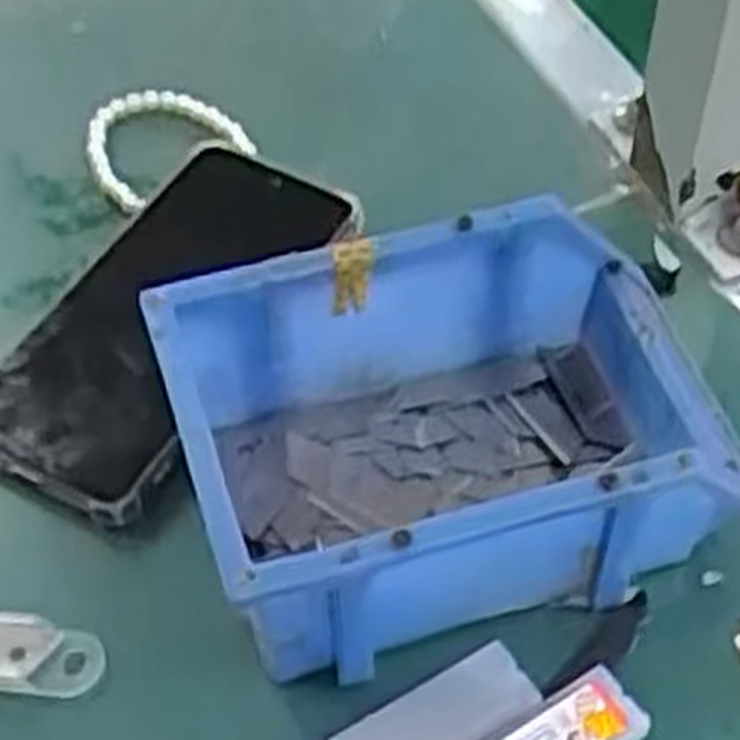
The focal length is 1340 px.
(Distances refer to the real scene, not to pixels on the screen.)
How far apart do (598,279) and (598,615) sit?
0.12 m

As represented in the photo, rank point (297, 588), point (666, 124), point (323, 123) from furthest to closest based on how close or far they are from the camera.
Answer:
point (323, 123) > point (666, 124) > point (297, 588)

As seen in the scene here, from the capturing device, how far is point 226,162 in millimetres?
543

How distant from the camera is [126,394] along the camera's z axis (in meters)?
0.47

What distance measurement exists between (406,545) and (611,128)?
272 mm

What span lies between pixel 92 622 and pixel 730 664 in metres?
0.21

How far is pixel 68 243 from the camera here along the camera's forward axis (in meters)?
0.56

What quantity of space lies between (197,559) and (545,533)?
0.418ft

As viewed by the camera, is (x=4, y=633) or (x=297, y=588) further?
(x=4, y=633)

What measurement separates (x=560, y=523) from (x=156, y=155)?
25.9 cm

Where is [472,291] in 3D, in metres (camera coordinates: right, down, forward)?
(0.036, -0.027, 0.463)

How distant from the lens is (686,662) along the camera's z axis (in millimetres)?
424

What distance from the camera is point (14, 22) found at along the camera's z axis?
2.065ft

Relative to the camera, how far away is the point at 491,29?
60.7 centimetres

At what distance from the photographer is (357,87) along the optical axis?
2.070 feet

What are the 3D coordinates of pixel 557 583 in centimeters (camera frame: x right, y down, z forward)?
(6.0, 6.8, 42.5)

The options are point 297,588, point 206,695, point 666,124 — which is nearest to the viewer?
point 297,588

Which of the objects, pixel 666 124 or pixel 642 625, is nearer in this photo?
pixel 642 625

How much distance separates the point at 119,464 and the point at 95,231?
5.09 inches

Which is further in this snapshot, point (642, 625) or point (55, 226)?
point (55, 226)

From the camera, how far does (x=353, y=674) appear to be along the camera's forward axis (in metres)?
0.42

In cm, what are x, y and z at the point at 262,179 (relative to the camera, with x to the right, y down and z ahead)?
(-4.2, -7.6, 54.2)

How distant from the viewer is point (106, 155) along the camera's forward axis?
57.0 centimetres
